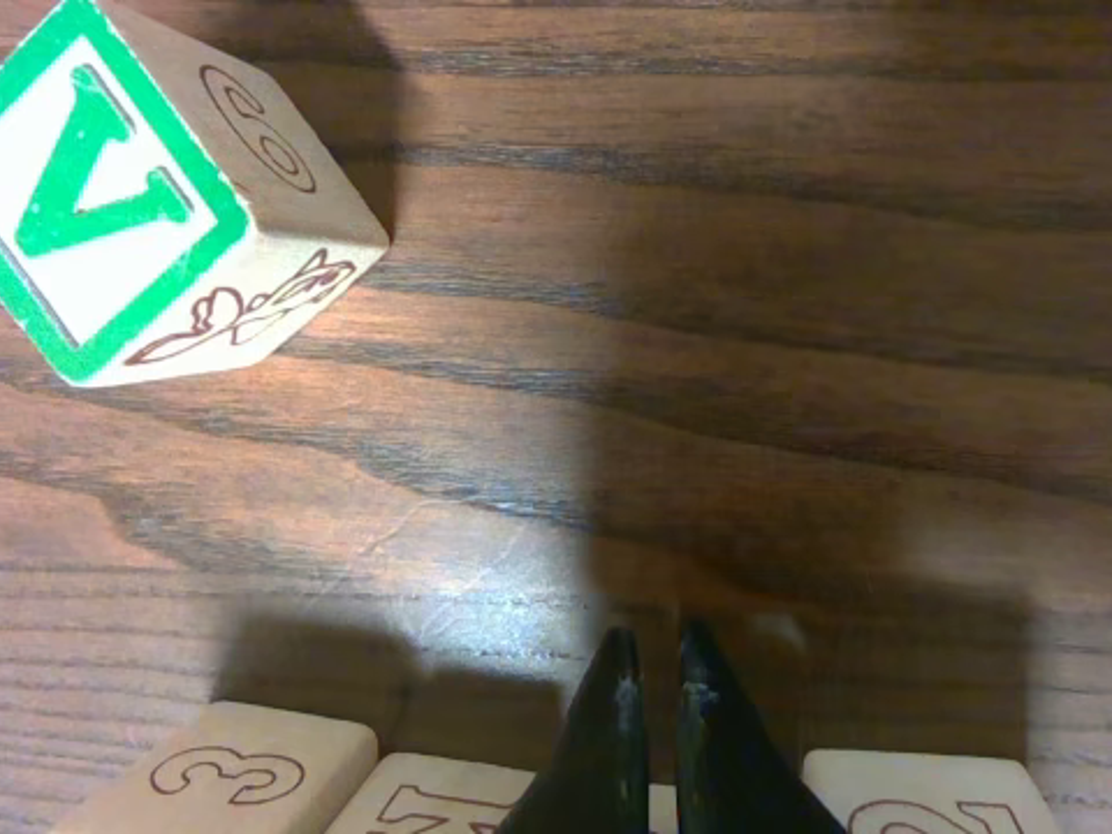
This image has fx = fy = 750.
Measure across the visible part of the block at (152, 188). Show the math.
True span: about 4.1 cm
Opposite edges: (5, 304), (280, 88)
Span in pixels = sqrt((280 - 5)^2 + (304 - 88)^2) = 350 px
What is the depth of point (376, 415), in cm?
10.8
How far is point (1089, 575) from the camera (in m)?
0.10
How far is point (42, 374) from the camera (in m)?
0.12
